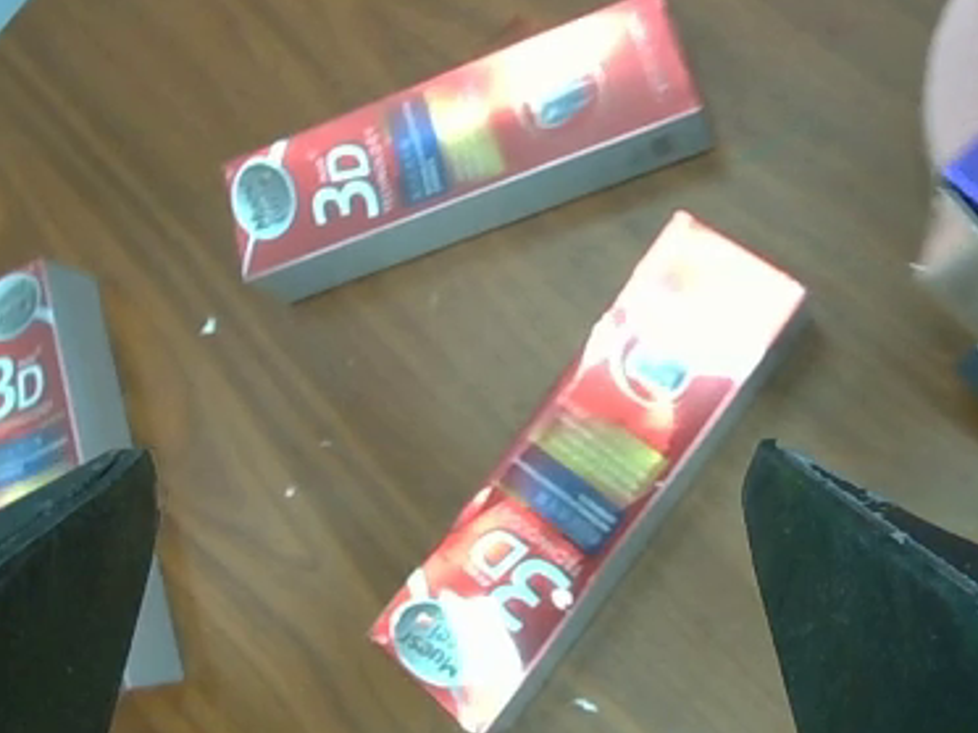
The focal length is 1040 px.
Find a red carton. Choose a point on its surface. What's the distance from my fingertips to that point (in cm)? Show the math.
Where the fingertips would meet: pixel (447, 464), depth ≈ 14.9 cm
Red carton: pixel (537, 547), depth ≈ 36.8 cm
Ahead = object depth - fingertip depth = 36.8 - 14.9 = 21.9 cm
Right of the fingertips ≈ 3.0 cm
Down from the fingertips ≈ 5.6 cm
Distance = √(ahead² + right² + down²) = √(21.9² + 3.0² + 5.6²) = 22.8 cm
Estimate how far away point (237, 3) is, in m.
0.507
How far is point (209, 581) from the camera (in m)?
0.450
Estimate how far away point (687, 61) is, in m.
0.428
